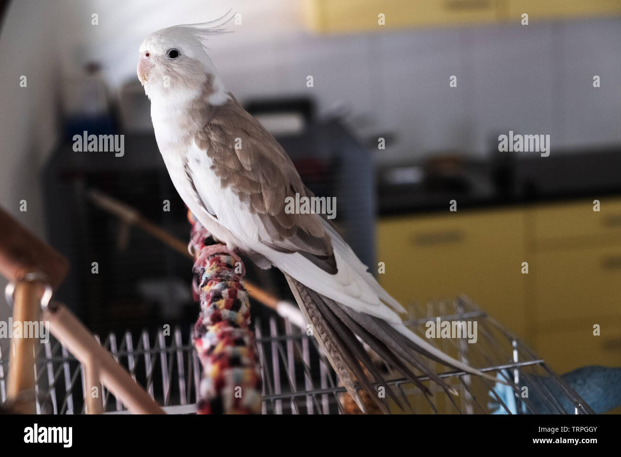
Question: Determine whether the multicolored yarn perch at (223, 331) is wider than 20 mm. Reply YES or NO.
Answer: YES

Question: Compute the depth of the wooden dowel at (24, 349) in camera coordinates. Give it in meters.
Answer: 0.515 m

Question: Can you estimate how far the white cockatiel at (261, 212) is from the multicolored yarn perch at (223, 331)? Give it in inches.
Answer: 3.2 in

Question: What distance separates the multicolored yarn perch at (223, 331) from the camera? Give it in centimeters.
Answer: 54.0 cm

